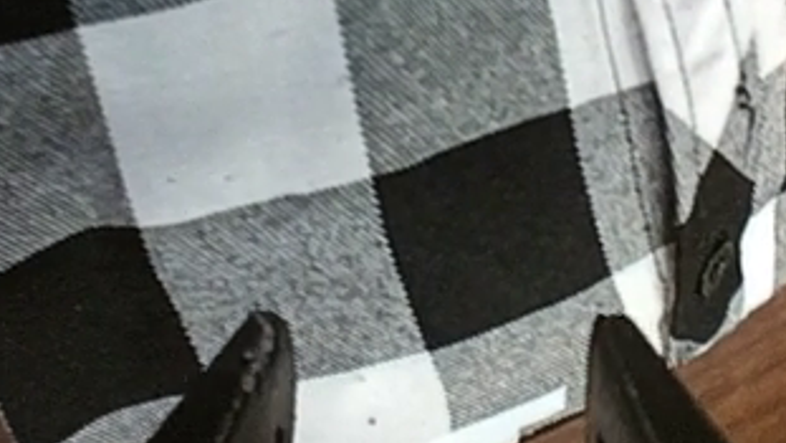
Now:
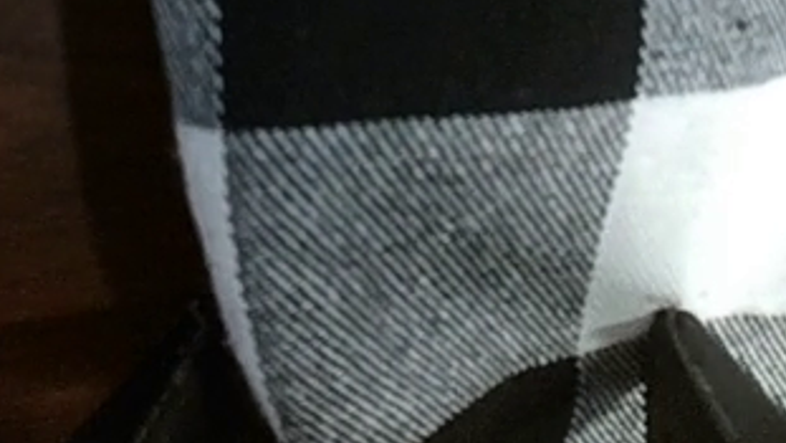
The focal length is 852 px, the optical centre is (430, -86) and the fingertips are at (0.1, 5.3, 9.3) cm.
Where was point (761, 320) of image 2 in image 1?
[301, 197]
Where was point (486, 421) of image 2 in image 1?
[90, 261]
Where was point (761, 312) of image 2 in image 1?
[298, 191]
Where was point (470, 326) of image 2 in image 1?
[41, 192]
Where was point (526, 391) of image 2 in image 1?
[122, 241]
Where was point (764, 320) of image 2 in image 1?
[303, 197]
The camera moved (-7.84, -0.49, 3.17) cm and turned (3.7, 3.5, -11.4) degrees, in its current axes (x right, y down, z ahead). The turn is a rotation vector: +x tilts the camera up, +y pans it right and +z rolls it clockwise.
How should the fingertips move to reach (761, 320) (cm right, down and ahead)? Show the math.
In image 1: (301, 197)
Lens distortion: too large to triangulate
Estimated depth ≈ 8.8 cm
Right of the camera ≈ 3.9 cm
Down from the camera ≈ 4.8 cm
From the fingertips = (right, down, depth) - fingertips = (3.9, 4.8, 8.8) - (0.1, 5.3, 9.3) = (3.8, -0.5, -0.5) cm
Between the fingers? maybe
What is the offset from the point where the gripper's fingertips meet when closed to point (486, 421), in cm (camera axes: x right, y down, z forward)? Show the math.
In image 1: (90, 261)
Lens distortion: too large to triangulate
Estimated depth ≈ 7.7 cm
Right of the camera ≈ 0.6 cm
Down from the camera ≈ 5.2 cm
From the fingertips = (right, down, depth) - fingertips = (0.6, 5.2, 7.7) - (0.1, 5.3, 9.3) = (0.5, -0.1, -1.6) cm
Between the fingers? yes
